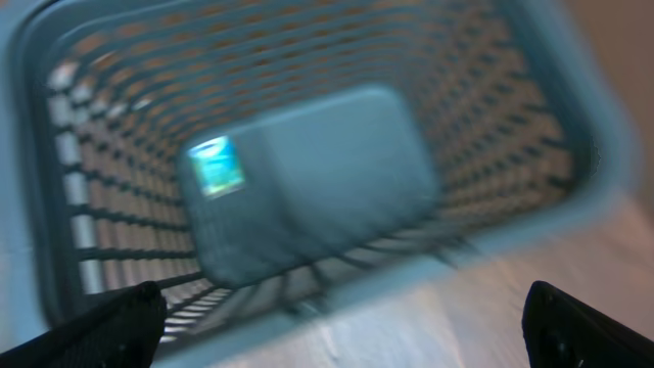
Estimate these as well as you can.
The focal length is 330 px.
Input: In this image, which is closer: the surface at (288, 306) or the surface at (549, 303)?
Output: The surface at (549, 303)
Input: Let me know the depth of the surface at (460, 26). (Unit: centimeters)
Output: Roughly 35.3 cm
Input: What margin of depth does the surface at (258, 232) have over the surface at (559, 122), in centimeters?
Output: Roughly 17.4 cm
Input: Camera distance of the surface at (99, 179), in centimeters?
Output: Roughly 29.0 cm
